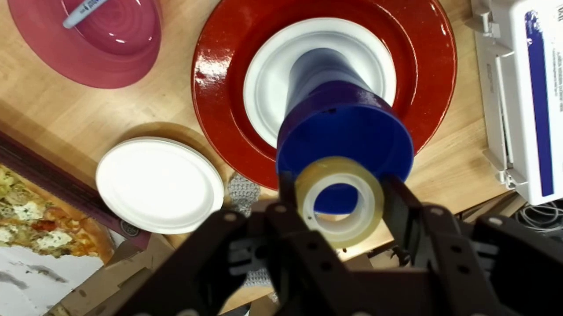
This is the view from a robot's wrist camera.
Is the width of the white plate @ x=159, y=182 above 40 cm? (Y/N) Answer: N
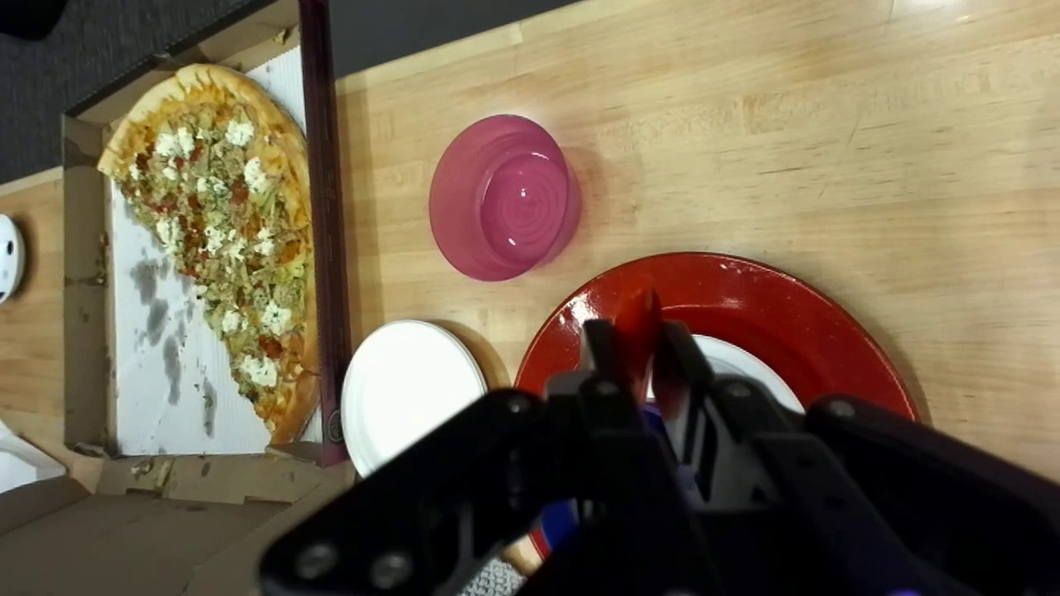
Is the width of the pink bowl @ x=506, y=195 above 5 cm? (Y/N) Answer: Y
